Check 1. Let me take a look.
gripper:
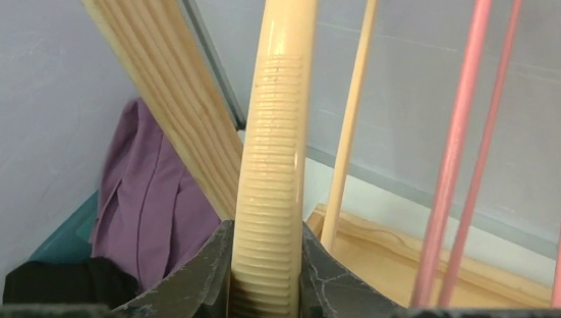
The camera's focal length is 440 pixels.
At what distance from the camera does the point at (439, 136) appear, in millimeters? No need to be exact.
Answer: 523 millimeters.
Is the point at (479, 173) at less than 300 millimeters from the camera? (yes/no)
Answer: No.
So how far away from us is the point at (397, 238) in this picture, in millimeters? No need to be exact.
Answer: 536 millimeters.
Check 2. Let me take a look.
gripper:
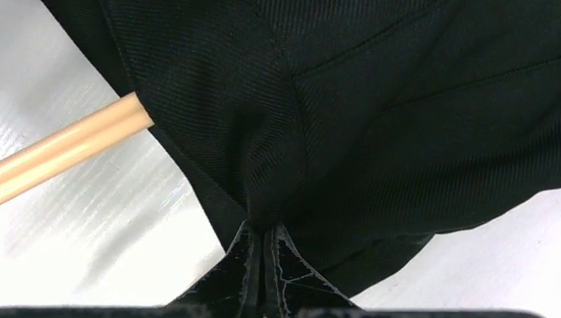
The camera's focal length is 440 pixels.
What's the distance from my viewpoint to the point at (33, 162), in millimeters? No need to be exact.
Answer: 103 millimeters.
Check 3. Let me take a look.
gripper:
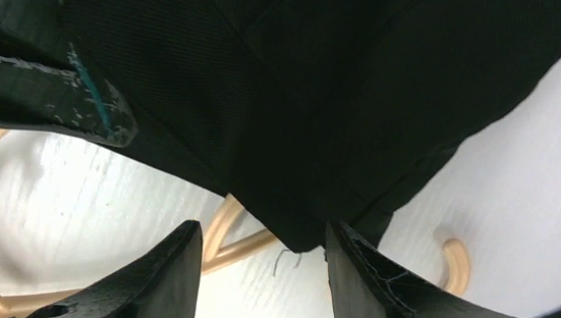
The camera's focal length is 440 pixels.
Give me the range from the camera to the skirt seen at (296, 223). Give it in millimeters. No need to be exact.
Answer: 192 millimeters.
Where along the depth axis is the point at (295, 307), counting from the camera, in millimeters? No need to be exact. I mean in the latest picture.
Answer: 215 millimeters.
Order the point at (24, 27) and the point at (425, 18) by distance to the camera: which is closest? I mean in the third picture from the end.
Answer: The point at (425, 18).
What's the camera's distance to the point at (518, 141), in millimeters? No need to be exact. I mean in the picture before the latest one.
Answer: 200 millimeters.
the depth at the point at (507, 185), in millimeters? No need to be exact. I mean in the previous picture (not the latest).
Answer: 198 millimeters.
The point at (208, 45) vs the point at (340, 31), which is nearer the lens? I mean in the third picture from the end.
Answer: The point at (340, 31).
